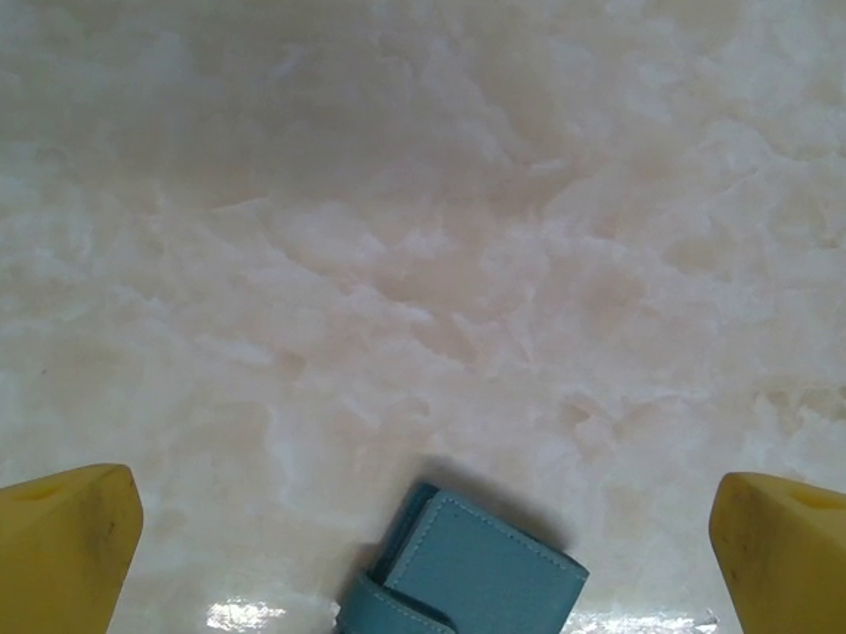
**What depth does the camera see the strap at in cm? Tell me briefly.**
About 21.0cm.

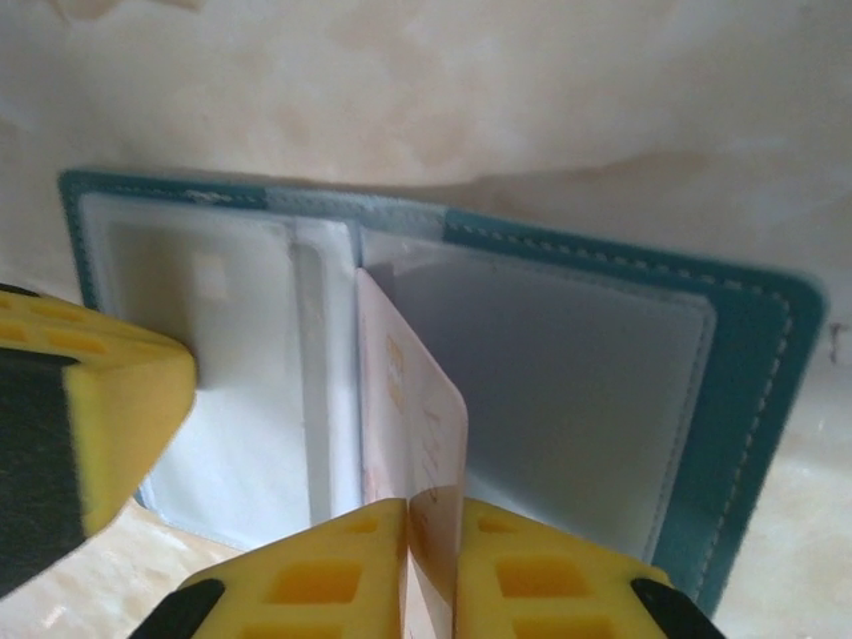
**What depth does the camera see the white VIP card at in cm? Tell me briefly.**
About 8.6cm.

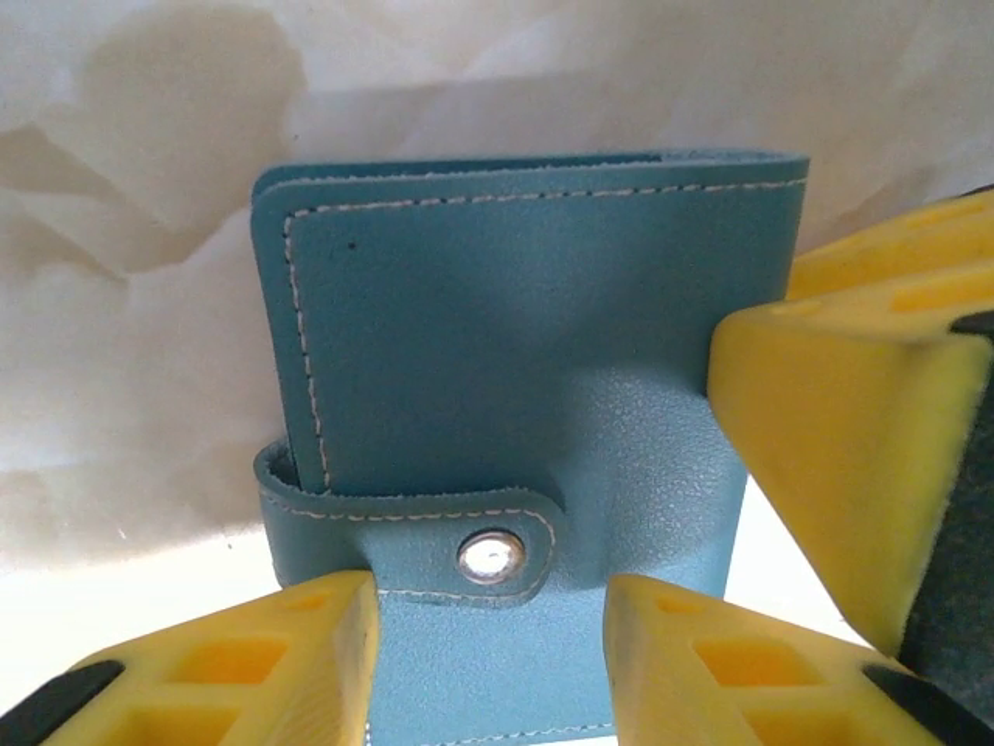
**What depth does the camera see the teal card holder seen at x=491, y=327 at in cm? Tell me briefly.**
About 8.1cm.

